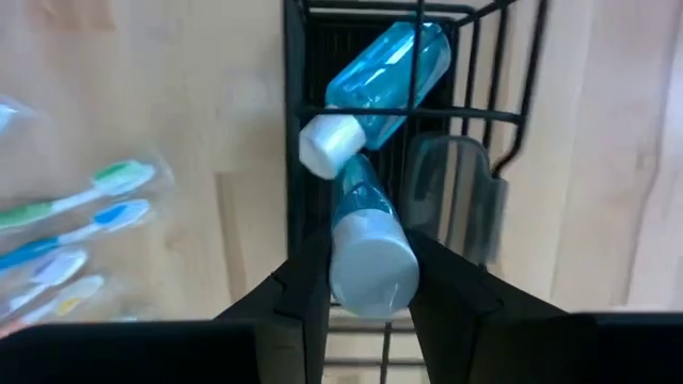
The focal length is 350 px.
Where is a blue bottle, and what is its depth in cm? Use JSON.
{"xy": [370, 85], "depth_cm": 14.3}
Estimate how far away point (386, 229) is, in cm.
8.4
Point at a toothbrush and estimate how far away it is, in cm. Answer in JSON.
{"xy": [117, 179], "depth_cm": 20.2}
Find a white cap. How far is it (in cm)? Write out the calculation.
Location: (333, 134)
Edges: (309, 122), (348, 159)
Size in the image = sqrt((348 - 309)**2 + (159 - 122)**2) = 54 px
Physical size ~ 2.1 cm
Depth = focal length * physical size / size in the image = 350 * 2.1 / 54 = 13.6 cm
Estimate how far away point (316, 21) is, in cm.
18.3
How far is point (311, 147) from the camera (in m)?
0.130
